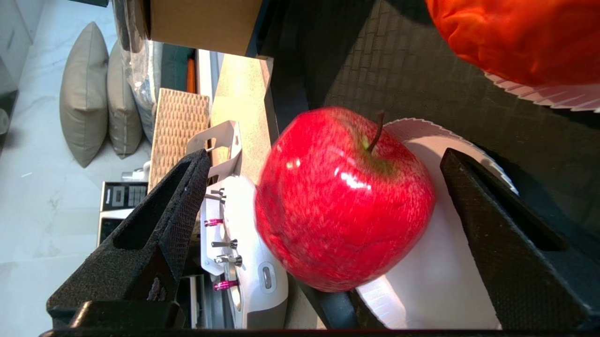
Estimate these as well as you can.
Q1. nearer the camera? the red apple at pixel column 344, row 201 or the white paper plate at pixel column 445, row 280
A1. The red apple.

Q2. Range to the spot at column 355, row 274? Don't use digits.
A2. Eleven centimetres.

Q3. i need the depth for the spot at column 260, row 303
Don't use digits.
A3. Twenty-six centimetres.

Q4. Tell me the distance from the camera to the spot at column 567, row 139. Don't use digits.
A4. Ten centimetres.

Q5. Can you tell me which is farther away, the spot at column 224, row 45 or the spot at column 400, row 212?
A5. The spot at column 224, row 45.

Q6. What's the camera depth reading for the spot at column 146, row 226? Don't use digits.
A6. Nine centimetres.

